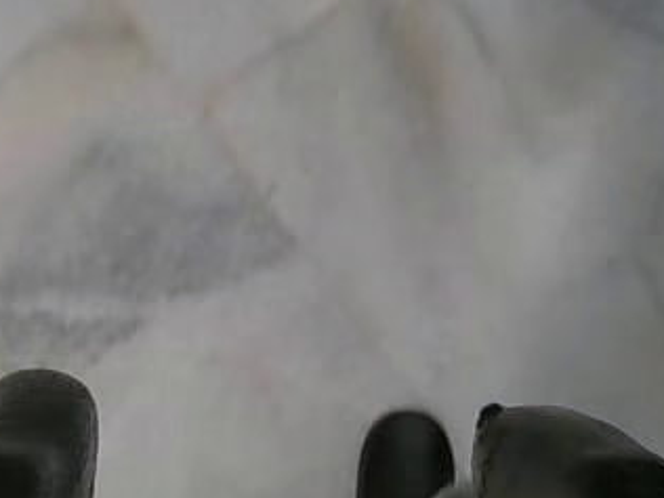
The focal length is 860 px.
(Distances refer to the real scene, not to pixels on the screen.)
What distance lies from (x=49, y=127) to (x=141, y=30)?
0.346 ft

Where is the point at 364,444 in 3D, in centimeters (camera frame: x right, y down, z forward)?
(2.4, 14.8, 64.7)

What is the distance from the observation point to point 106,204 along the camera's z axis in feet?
2.174

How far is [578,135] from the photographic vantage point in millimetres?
694

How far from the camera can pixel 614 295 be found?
679 mm

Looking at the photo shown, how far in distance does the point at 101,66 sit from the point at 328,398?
315 millimetres

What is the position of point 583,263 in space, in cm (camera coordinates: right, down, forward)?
(18.6, 1.3, 68.0)

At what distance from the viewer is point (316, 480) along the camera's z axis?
64.2 cm

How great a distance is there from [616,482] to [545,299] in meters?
0.611

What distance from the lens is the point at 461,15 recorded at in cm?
70.2

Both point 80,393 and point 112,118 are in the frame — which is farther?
point 112,118

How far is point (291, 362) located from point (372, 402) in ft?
0.225

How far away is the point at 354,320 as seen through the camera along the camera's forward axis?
2.170 feet

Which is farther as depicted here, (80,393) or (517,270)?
(517,270)

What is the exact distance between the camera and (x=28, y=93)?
67.2 cm

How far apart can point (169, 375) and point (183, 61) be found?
0.805 ft

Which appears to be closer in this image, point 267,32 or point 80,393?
point 80,393

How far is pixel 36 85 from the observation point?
0.673 meters

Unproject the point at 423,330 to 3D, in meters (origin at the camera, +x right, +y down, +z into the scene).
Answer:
(0.068, 0.063, 0.664)

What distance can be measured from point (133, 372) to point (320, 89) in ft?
0.862

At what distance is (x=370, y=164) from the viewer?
67.9cm
